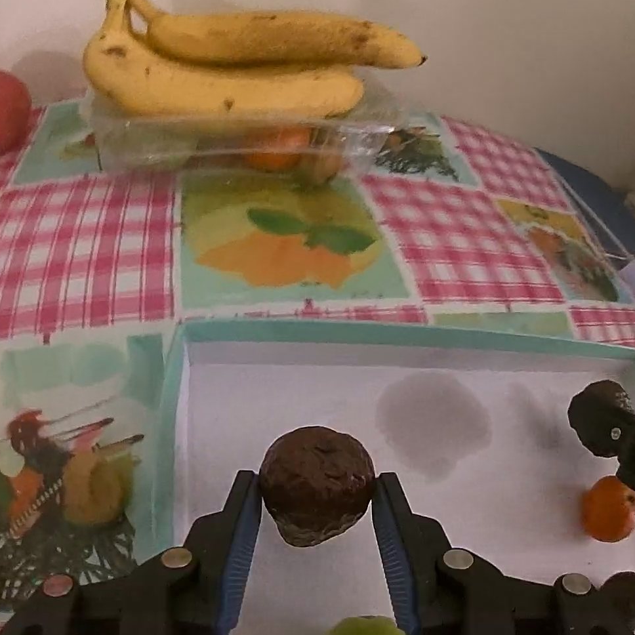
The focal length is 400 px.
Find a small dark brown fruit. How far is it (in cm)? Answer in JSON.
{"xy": [317, 475], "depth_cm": 10.3}
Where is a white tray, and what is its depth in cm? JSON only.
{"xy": [256, 380], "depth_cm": 16.5}
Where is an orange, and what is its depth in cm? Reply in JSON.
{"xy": [609, 504], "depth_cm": 15.4}
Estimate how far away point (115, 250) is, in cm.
17.7
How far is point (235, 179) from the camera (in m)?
0.22
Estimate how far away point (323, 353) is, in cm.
16.7
